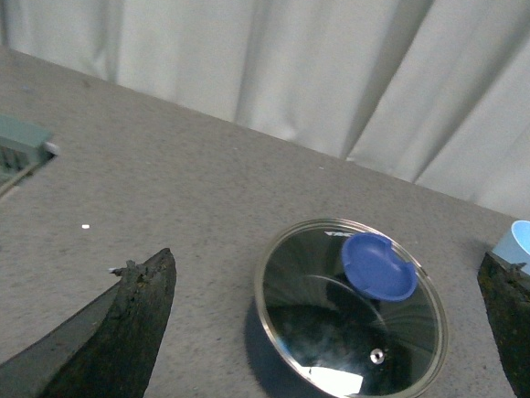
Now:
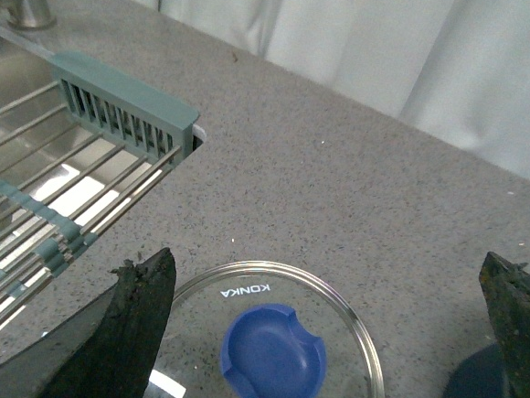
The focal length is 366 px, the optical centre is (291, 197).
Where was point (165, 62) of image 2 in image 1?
[15, 92]
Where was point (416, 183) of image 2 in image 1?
[244, 168]
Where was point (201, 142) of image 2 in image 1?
[54, 156]
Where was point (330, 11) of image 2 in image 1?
[160, 41]
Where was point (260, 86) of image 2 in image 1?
[111, 106]
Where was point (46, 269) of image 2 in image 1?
out of view
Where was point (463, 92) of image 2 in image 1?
[275, 96]
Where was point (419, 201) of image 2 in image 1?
[246, 181]
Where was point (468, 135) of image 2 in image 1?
[287, 129]
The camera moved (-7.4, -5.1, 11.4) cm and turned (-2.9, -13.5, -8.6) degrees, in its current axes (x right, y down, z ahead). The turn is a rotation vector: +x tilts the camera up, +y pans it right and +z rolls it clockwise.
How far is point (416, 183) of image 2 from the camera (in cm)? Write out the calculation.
Match in image 1: (244, 168)
Lens distortion: small
Corrected for the turn = (244, 168) rotated by (2.9, 13.5, 8.6) degrees = (337, 149)
Disparity in x = 337 − 416 = -79 px
Pixels from centre = 337 − 291 = 46 px
Depth = (focal length × move right − pixels from centre × move ahead) / disparity = (366 × (-7.4) − 46 × 11.4) / (-79) = (-2708.4 − 524.4) / (-79) = -3232.8 / (-79) = 40.9 cm
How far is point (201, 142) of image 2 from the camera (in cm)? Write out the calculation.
Match in image 1: (54, 156)
Lens distortion: small
Corrected for the turn = (54, 156) rotated by (2.9, 13.5, 8.6) degrees = (169, 117)
Disparity in x = 169 − 201 = -32 px
Pixels from centre = 169 − 291 = -122 px
Depth = (focal length × move right − pixels from centre × move ahead) / disparity = (366 × (-7.4) − (-122) × 11.4) / (-32) = (-2708.4 − (-1390.8)) / (-32) = -1317.6 / (-32) = 41.2 cm
